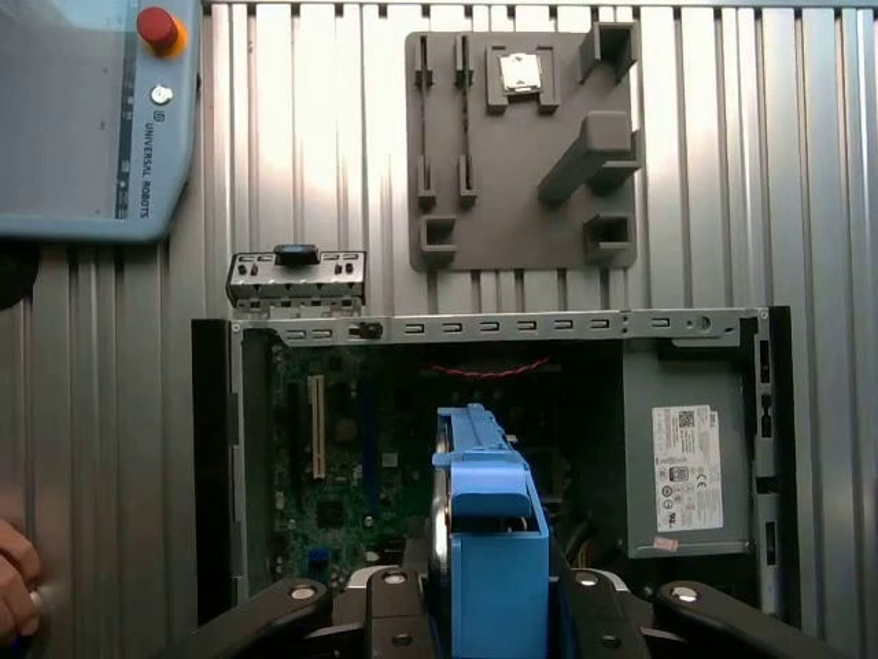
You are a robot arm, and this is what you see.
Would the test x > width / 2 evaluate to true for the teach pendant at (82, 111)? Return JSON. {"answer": "no"}
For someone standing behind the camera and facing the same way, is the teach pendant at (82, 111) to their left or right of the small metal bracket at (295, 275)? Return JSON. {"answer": "left"}
